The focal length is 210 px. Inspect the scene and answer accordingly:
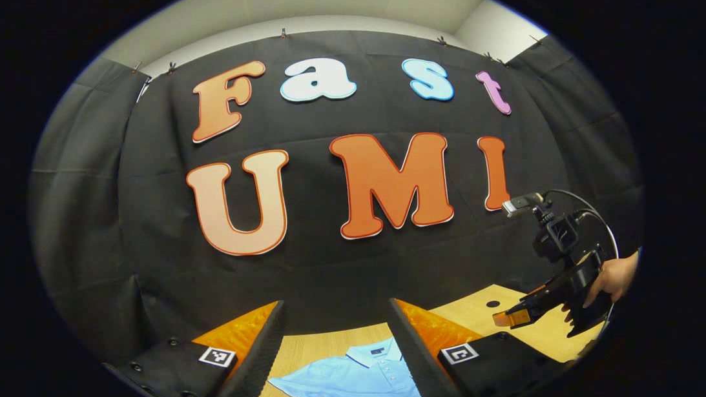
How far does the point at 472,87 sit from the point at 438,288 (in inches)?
37.89

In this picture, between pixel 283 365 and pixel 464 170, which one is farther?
pixel 464 170

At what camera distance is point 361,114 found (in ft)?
1.976

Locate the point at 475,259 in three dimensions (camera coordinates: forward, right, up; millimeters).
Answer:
(636, 460, -243)

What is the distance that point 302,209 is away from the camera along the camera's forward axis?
0.563 metres

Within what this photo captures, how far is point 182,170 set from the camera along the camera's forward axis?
0.528 meters

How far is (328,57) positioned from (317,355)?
116.1 centimetres

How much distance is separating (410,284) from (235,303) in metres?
0.592

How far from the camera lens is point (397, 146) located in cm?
60.2

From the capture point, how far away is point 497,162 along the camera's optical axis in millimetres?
655

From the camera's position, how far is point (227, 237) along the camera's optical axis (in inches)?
20.68

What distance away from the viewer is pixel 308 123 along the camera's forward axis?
580mm

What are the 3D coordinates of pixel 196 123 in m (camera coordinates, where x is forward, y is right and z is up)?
(0.538, -0.545, 0.324)

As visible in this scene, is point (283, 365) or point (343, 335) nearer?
point (283, 365)

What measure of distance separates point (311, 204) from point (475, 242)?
0.584m

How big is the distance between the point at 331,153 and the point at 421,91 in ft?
1.454

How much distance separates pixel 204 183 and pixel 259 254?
0.314 metres

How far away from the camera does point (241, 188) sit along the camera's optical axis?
1.782ft

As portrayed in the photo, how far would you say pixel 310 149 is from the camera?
573 millimetres

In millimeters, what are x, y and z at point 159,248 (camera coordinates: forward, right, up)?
(450, -657, -177)
